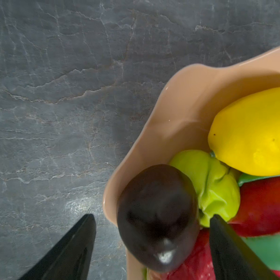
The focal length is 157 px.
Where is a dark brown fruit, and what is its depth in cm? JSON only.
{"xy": [156, 206], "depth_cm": 10.0}
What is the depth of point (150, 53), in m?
0.168
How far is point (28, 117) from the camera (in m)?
0.162
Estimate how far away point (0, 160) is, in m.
0.164
